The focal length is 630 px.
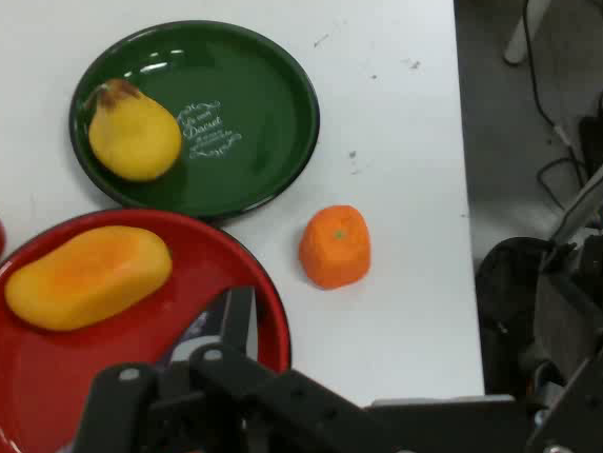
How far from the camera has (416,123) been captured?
584 mm

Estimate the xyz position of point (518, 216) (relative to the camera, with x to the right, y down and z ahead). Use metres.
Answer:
(0.402, -0.019, 1.195)

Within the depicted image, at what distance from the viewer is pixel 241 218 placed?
0.534 metres

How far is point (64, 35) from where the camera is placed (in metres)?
0.594

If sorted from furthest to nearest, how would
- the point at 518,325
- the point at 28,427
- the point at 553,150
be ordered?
the point at 553,150 > the point at 518,325 > the point at 28,427

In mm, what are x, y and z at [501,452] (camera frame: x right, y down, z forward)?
(33, 37, 106)

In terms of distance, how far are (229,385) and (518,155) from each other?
4.035 feet

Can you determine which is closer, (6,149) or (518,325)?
(6,149)

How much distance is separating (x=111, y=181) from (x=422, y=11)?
13.72 inches

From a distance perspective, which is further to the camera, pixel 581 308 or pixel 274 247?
pixel 274 247

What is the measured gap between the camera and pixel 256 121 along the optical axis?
559 mm

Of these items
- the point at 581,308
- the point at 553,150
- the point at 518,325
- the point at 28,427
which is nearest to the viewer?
the point at 581,308

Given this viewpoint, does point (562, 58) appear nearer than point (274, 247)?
No

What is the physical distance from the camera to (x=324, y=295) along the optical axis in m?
0.514

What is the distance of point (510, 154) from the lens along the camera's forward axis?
126.1cm

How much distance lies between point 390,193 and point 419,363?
0.149 meters

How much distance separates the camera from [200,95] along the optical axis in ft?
1.856

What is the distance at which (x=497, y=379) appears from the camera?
34.46 inches

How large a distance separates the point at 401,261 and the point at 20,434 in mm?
315

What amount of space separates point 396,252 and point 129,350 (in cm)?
22.7

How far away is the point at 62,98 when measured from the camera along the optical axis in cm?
56.7

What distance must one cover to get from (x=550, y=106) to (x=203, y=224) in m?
1.027

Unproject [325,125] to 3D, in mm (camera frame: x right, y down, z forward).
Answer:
(22, -91, 577)
